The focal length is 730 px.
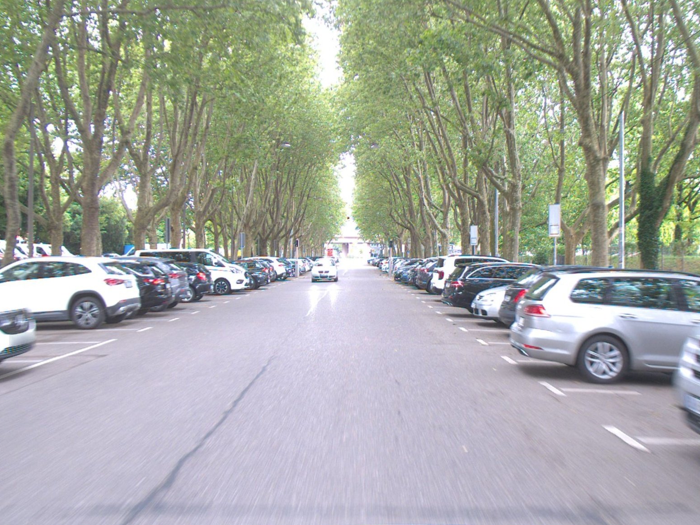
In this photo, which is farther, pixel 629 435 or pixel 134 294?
pixel 134 294

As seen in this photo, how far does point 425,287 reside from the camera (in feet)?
105

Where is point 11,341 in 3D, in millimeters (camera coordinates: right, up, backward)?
(-4266, -949, -9407)

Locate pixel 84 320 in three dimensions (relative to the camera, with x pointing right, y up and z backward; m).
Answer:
(-5.94, -1.24, -16.58)

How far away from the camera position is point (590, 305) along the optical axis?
9412mm

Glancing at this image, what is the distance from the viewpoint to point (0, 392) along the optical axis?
8739 millimetres

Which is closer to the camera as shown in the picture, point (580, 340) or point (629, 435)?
point (629, 435)

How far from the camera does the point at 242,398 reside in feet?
26.5

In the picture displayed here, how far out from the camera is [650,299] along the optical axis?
1076 centimetres

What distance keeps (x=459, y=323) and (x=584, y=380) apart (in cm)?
818

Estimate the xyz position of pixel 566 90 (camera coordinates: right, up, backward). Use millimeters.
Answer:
(7147, 5423, -23748)

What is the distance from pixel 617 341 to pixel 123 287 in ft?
37.9

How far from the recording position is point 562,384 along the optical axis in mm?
9106

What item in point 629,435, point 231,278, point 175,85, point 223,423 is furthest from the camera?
point 231,278

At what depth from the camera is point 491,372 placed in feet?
32.6

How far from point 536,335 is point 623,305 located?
1.18m

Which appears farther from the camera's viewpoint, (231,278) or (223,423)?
(231,278)

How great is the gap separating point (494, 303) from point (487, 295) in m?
0.37

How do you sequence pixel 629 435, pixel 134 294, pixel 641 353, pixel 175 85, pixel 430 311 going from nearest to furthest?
pixel 629 435 < pixel 641 353 < pixel 134 294 < pixel 430 311 < pixel 175 85

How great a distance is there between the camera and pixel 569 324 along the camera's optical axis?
9.42 meters

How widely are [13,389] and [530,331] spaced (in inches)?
256

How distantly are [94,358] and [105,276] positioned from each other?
221 inches

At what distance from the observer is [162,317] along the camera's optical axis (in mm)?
19927
